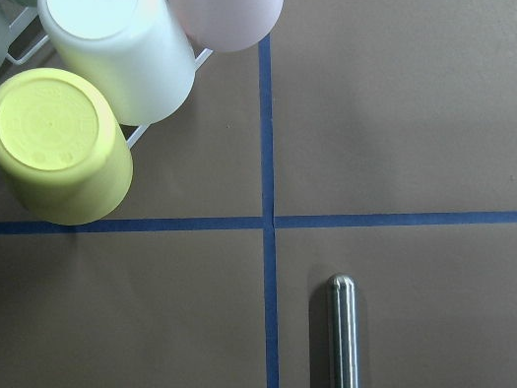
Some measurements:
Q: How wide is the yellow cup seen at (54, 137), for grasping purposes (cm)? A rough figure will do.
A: 6
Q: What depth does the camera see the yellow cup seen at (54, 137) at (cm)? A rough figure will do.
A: 21
